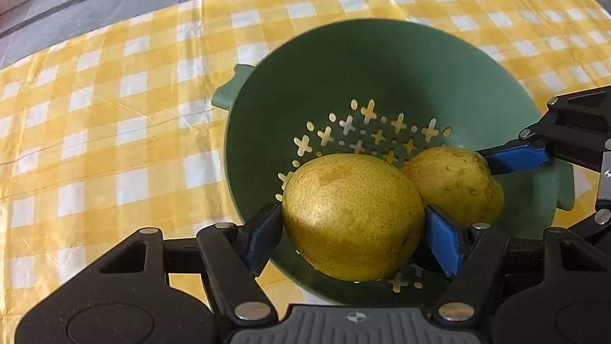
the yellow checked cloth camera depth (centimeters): 25.0
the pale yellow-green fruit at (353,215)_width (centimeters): 5.6
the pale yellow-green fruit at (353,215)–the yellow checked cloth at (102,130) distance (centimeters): 26.1
